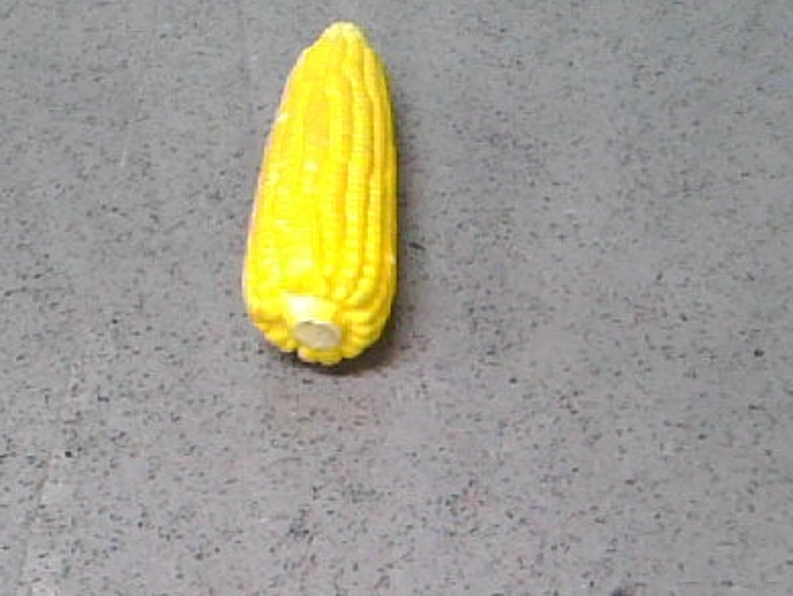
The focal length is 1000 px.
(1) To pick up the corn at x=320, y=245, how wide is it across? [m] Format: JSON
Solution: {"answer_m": 0.050}
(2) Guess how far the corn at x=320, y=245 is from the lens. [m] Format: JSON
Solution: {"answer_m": 0.325}
